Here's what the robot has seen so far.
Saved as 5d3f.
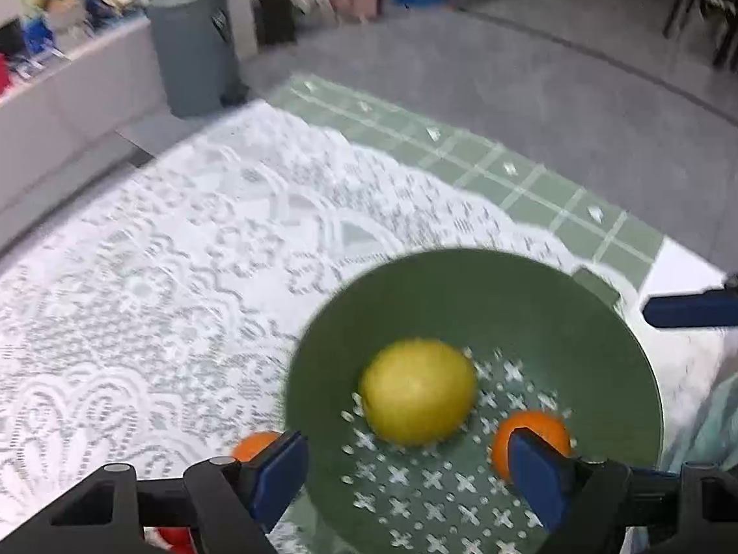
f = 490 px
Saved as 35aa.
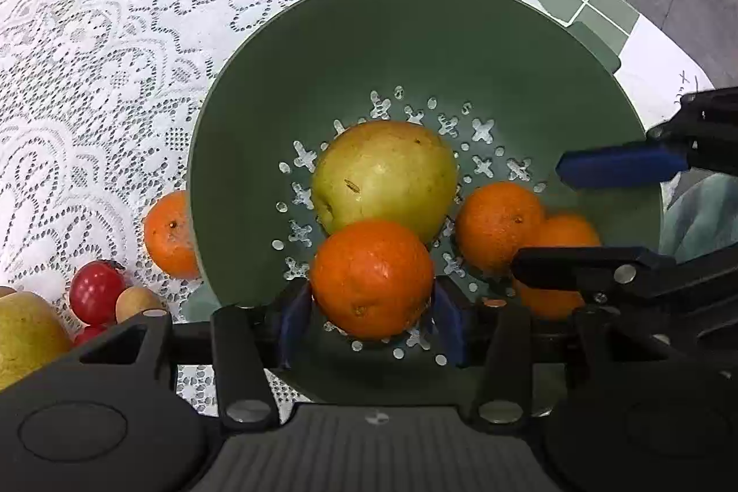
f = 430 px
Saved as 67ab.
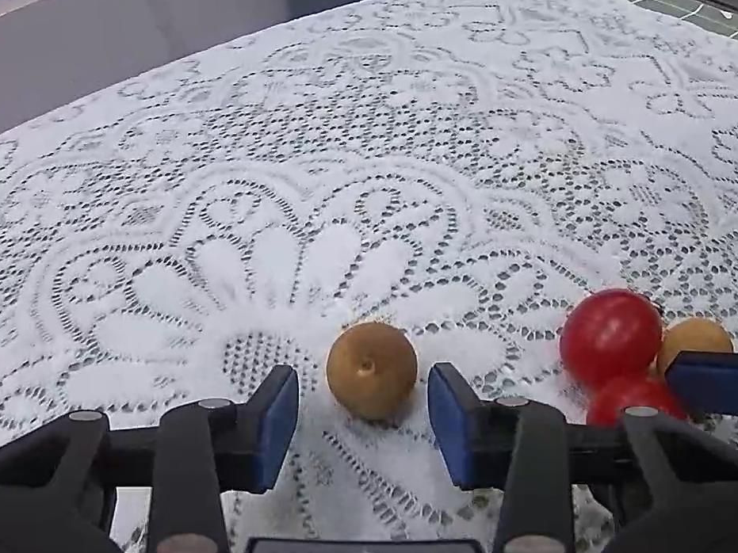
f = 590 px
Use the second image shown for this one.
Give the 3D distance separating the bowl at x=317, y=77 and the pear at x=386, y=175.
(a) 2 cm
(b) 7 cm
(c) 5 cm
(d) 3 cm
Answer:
(b) 7 cm
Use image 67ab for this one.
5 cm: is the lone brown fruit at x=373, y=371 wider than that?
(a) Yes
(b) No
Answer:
(b) No
